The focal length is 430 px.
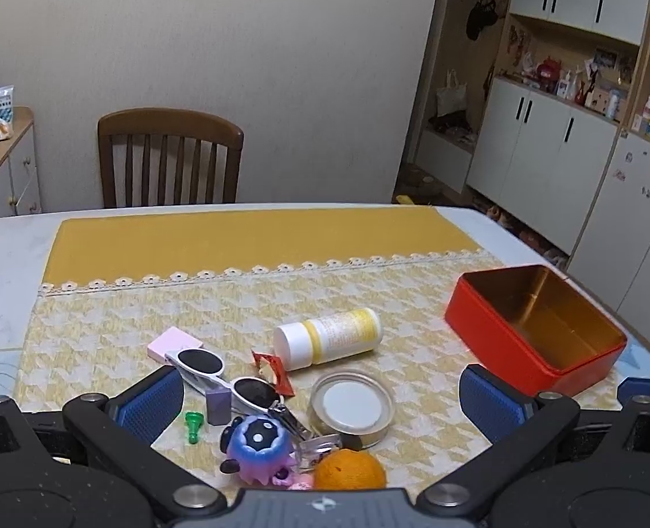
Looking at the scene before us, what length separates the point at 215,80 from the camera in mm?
1174

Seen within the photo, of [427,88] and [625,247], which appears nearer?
[625,247]

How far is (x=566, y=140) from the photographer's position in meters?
2.079

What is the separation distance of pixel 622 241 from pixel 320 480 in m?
2.203

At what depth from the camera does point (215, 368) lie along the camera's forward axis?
37.2 centimetres

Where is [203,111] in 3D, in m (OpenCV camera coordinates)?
(-0.369, -0.464, 1.213)

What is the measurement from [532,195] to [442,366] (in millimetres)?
2276

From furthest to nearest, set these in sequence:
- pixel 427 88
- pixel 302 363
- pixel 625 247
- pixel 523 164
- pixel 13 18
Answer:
pixel 427 88 → pixel 523 164 → pixel 625 247 → pixel 13 18 → pixel 302 363

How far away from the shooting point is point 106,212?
24.18 inches

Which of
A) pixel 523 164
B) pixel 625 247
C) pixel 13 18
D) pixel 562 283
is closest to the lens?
pixel 562 283

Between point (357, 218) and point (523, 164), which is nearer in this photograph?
point (357, 218)

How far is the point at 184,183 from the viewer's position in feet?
4.021

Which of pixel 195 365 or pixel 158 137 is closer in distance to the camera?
pixel 195 365

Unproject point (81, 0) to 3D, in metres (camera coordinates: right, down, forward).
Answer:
(-0.662, -0.720, 0.869)

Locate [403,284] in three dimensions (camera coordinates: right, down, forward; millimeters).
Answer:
(107, 27, 582)

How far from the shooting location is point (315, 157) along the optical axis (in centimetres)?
145.9

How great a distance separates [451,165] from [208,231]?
271.7 cm

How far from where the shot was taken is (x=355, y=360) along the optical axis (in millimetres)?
441

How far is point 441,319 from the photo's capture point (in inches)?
20.79

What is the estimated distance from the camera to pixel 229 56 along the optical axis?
1.150 metres

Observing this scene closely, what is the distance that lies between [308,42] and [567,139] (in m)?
1.651

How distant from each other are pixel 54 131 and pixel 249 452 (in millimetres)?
1179

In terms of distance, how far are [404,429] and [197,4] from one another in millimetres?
1185
